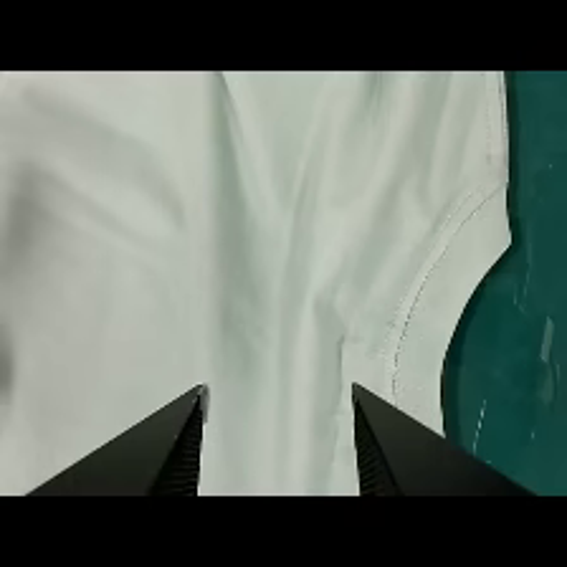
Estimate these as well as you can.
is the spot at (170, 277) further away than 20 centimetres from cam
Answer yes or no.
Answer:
Yes
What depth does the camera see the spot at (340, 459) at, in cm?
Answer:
31.8 centimetres
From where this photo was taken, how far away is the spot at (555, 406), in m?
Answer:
0.277 metres
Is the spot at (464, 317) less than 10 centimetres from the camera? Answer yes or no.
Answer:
No
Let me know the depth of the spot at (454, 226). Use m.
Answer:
0.282 metres
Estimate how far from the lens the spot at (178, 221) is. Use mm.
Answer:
335 millimetres
